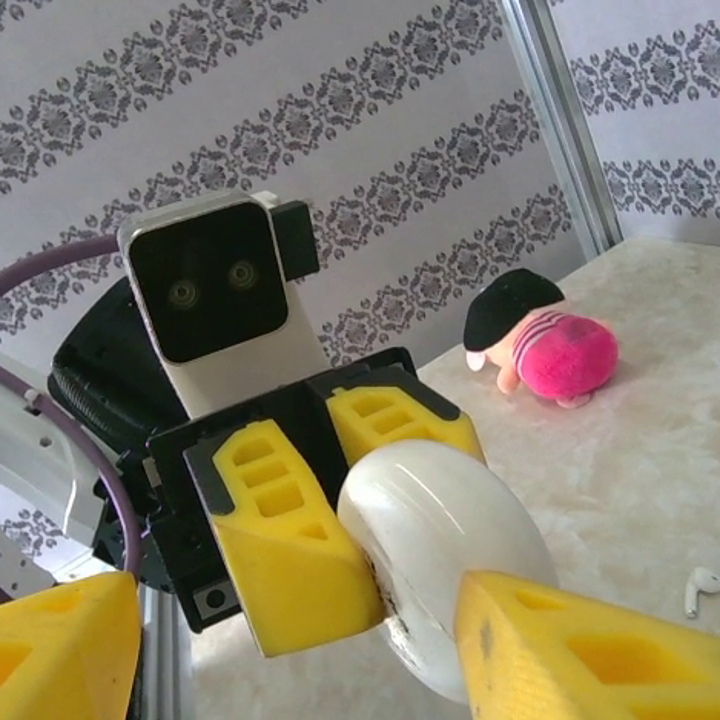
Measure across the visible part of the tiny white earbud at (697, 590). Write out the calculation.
Physical span ≈ 2.7 cm
Opposite edges: (685, 604), (714, 572)
Span in pixels = √((714 - 685)² + (604 - 572)²) = 43 px
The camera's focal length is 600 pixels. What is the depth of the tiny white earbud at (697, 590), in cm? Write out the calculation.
Depth = focal length × physical span / span in pixels = 600 × 2.7 / 43 = 37.7 cm
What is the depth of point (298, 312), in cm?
19.8
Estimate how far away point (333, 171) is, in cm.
75.3
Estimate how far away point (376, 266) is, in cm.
80.1
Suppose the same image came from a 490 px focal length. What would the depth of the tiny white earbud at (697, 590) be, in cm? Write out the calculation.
Depth = focal length × physical span / span in pixels = 490 × 2.7 / 43 = 30.8 cm
